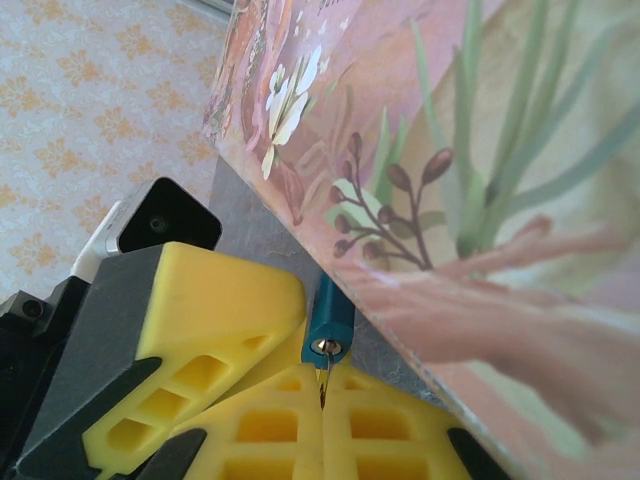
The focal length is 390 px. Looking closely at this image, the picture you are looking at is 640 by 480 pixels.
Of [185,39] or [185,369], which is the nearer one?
[185,369]

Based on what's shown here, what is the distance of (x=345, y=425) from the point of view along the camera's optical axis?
65 mm

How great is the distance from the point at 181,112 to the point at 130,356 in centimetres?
65.1

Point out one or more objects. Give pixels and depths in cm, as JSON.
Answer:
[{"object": "key", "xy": [322, 380], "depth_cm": 8.2}, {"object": "small brassy keyway", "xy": [322, 346], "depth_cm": 9.8}]

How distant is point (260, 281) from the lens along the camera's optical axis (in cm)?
10.0

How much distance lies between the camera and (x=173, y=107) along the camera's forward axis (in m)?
0.65

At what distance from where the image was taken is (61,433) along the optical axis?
0.08 metres

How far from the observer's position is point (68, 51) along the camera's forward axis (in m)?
0.58

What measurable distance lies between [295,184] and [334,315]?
33mm

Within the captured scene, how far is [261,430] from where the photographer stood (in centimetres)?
7.3

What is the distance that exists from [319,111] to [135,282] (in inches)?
2.47

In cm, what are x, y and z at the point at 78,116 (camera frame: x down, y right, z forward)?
(-18.1, -37.1, 58.5)

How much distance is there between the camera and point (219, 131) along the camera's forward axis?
0.496 feet

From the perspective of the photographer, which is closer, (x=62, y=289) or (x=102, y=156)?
(x=62, y=289)

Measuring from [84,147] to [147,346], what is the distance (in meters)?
0.62

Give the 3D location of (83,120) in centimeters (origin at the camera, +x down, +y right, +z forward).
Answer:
(-17.6, -36.5, 58.7)

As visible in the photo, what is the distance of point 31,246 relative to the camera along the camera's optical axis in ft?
1.81

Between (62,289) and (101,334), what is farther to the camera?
(62,289)
